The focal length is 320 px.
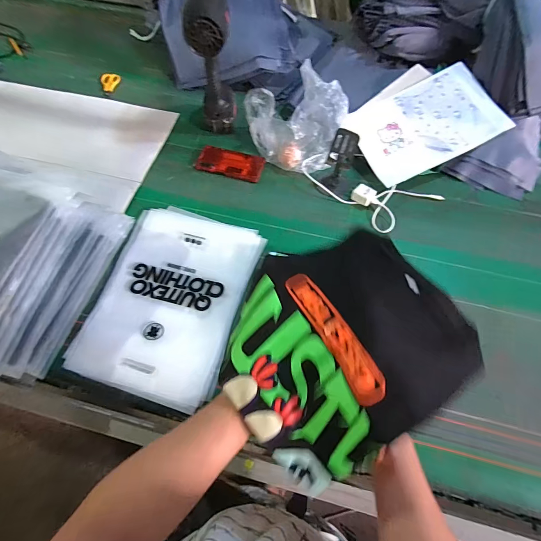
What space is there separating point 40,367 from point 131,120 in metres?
0.700

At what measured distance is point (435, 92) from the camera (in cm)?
80.9

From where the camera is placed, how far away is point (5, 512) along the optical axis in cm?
142.0

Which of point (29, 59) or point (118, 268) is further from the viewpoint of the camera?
point (29, 59)

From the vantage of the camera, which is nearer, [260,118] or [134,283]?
[134,283]

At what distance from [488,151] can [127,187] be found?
2.833 feet

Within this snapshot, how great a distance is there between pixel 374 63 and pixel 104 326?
3.204ft

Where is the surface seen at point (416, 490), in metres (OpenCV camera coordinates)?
(0.175, 0.264, 0.381)

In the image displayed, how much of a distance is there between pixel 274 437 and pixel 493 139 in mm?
836

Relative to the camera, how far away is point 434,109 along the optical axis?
0.801m

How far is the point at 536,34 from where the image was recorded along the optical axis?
26.77 inches

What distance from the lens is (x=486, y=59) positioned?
772 millimetres

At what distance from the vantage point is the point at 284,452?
337mm

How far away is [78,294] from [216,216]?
32.9 cm

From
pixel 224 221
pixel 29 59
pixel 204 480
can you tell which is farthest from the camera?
pixel 29 59

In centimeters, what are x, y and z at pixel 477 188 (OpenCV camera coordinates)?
(52.2, -20.7, 79.9)

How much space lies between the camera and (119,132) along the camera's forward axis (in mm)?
901

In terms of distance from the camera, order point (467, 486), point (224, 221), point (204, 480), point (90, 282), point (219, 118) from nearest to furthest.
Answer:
1. point (204, 480)
2. point (467, 486)
3. point (90, 282)
4. point (224, 221)
5. point (219, 118)

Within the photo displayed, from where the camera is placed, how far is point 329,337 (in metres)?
0.321

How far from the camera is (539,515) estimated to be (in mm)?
506

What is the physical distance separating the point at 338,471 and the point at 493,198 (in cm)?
76.0

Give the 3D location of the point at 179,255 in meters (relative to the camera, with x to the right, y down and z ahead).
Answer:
(-0.197, -0.031, 0.683)

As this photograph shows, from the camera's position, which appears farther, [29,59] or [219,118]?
[29,59]
